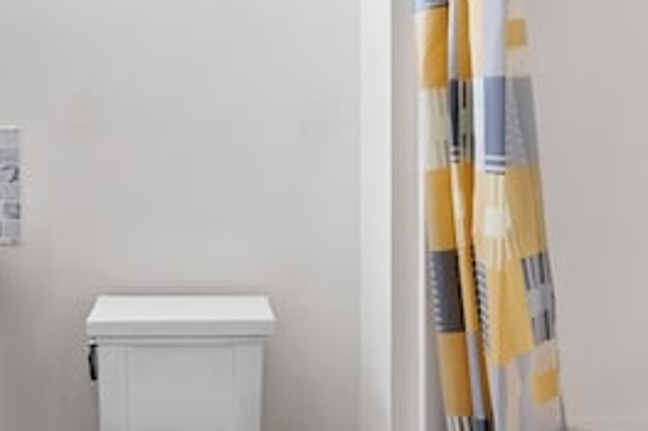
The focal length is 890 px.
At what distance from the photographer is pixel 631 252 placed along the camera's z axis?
179 centimetres

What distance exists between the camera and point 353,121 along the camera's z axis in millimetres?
2192

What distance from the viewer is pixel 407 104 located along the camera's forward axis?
1817mm

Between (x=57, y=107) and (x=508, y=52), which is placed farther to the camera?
(x=57, y=107)

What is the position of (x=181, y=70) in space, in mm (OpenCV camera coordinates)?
(-350, -355, 2137)

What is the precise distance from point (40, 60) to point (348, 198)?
822mm

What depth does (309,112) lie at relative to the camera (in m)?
2.18

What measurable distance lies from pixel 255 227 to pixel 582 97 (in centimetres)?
82

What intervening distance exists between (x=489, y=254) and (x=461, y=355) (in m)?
0.30

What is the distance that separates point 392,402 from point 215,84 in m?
0.85

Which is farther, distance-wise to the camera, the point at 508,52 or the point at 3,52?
the point at 3,52

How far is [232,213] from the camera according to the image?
2.17 m

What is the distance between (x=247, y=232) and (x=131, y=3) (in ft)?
2.05

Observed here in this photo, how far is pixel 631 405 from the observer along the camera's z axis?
182 centimetres

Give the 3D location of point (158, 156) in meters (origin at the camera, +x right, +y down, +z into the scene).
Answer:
(-0.40, -0.14, 2.14)

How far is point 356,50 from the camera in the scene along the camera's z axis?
2.18m

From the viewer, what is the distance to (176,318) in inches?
74.5

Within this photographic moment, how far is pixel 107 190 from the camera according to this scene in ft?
7.00

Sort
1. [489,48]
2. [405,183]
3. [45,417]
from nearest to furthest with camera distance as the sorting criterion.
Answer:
[489,48] → [405,183] → [45,417]

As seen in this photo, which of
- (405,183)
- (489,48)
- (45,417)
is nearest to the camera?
(489,48)

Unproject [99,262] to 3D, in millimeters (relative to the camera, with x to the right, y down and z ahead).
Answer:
(-548, 114, 2142)

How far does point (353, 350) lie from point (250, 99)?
66cm

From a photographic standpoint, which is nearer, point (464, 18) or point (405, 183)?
point (464, 18)
